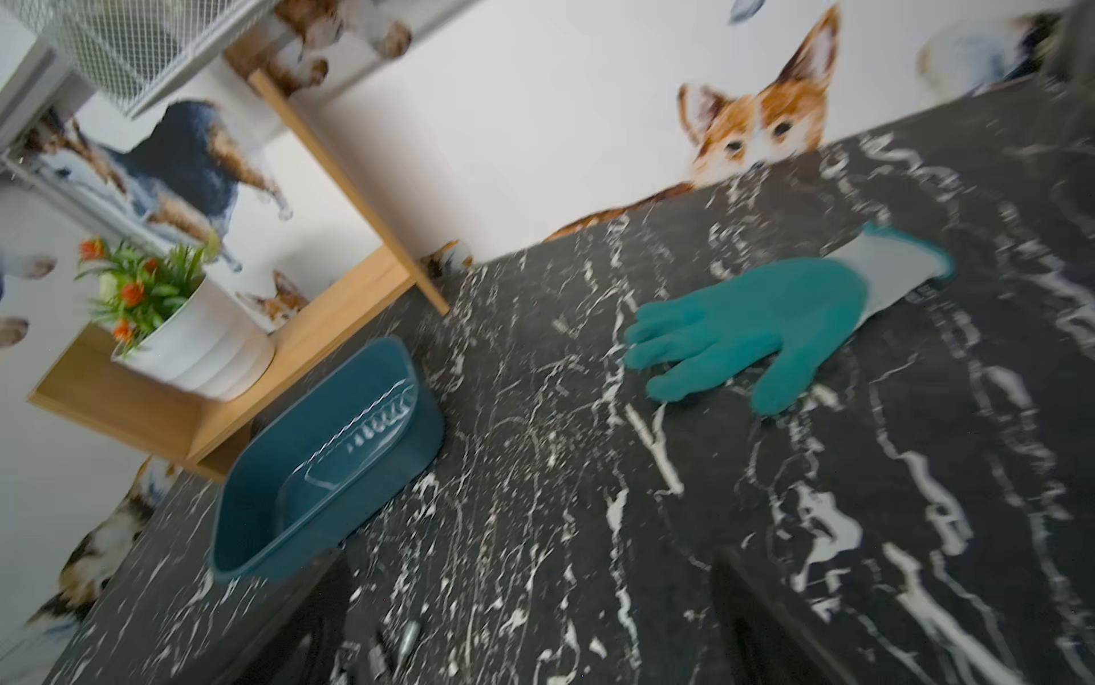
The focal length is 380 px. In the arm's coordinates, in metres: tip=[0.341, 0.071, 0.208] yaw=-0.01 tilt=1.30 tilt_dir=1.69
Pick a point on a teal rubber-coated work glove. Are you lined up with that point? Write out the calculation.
Teal rubber-coated work glove: at (793, 307)
Spot straight below the gripper: (677, 681)
Offset right in the picture ≈ 0.144 m
Offset up in the picture ≈ 0.197 m
Picture right, in the arm's axes = (cos(yaw), sin(yaw)) = (cos(-0.01), sin(-0.01)) = (1.000, -0.010)
Picture up, in the arm's axes = (-sin(yaw), cos(yaw)) = (0.010, 1.000)
Move = offset right * picture right + offset up * picture up = 0.144 * (1.000, -0.010) + 0.197 * (0.010, 1.000) = (0.146, 0.196) m
Target = tip + move = (0.341, 0.071) + (0.146, 0.196) = (0.487, 0.267) m
Distance to move = sqrt(0.146^2 + 0.196^2) = 0.244 m
Lined up (within 0.02 m)? 0.244 >= 0.02, so no
